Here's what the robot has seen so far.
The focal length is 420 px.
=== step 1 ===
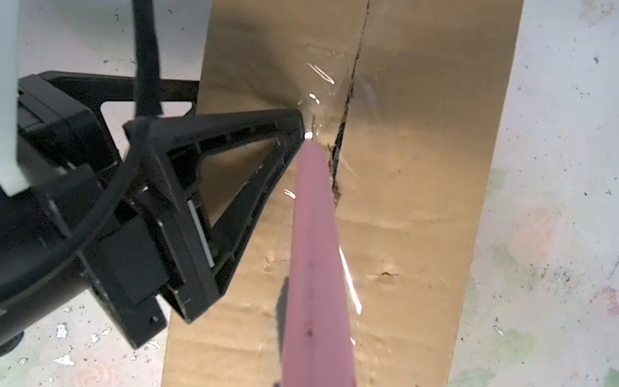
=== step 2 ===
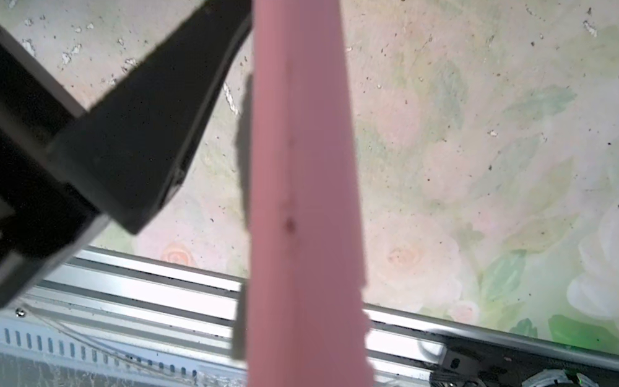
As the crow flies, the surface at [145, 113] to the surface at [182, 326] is 337 mm.
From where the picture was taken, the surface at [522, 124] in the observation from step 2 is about 283 mm away.
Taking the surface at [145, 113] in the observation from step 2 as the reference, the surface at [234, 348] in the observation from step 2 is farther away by 300 mm.
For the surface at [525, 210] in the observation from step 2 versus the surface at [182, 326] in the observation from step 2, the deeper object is the surface at [182, 326] in the observation from step 2.
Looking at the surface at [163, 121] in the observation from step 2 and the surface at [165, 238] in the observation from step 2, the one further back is the surface at [165, 238] in the observation from step 2.
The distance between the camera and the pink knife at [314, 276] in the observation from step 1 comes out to 85 mm.
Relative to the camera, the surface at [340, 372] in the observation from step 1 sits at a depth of 71 mm.
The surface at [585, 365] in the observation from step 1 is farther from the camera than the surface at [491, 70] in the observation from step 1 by 187 mm.
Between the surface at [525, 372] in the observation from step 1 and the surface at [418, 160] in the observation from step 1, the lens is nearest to the surface at [418, 160] in the observation from step 1.
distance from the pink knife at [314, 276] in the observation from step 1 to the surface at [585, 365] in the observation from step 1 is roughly 401 mm
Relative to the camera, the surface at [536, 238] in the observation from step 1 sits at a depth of 363 mm.
